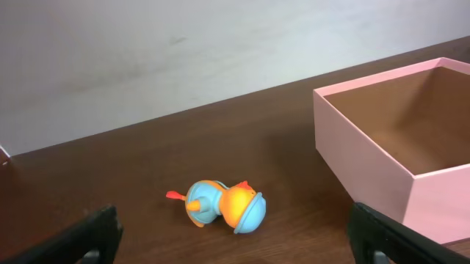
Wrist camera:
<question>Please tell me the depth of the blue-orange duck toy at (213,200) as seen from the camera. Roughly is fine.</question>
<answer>~0.28m</answer>
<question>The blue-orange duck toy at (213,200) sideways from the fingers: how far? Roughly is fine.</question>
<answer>Left: 0.03m</answer>
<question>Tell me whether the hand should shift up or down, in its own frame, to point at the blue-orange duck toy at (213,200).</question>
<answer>Down</answer>
